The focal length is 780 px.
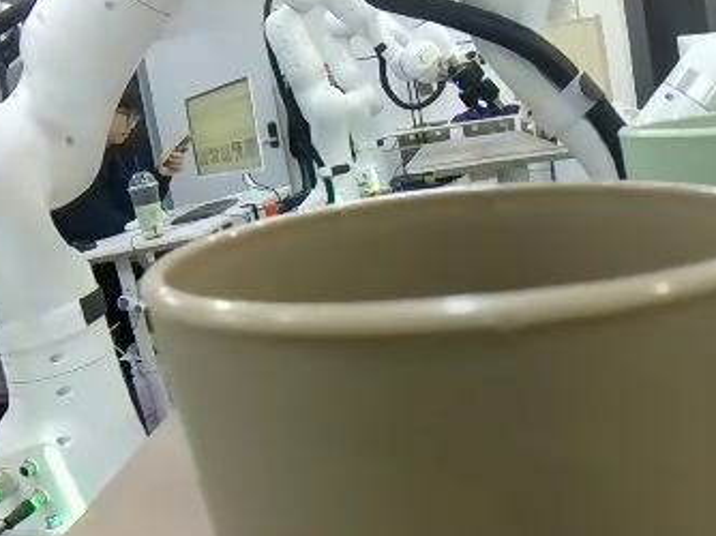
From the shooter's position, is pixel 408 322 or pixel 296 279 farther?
pixel 296 279

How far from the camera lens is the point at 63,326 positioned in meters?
0.660

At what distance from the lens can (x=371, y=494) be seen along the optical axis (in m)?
0.062

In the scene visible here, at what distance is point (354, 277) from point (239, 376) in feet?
0.183

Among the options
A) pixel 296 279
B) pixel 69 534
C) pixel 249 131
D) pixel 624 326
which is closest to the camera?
pixel 624 326

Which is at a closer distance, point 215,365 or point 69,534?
point 215,365

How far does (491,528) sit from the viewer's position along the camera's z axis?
60 mm

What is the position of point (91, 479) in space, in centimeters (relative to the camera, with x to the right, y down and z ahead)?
(-25.4, 19.1, 67.1)

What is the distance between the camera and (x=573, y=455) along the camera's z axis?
2.28 inches

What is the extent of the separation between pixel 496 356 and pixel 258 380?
2.0cm

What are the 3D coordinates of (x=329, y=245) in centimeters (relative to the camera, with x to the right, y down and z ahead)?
(-0.4, -0.3, 11.7)

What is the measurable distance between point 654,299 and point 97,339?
69.2 centimetres

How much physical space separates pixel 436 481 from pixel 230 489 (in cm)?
2.4

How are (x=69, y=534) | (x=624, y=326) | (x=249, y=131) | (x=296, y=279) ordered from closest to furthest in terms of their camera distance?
1. (x=624, y=326)
2. (x=296, y=279)
3. (x=69, y=534)
4. (x=249, y=131)

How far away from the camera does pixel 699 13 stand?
500.4 centimetres

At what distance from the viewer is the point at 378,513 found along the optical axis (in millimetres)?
62

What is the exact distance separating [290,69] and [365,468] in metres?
2.294

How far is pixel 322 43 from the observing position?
91.36 inches

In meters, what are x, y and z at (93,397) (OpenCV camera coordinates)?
(-0.250, 0.116, 0.684)

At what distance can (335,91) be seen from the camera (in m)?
2.330

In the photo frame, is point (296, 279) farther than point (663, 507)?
Yes

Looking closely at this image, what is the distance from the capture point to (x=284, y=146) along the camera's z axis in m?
3.346

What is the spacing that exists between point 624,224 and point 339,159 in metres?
2.368
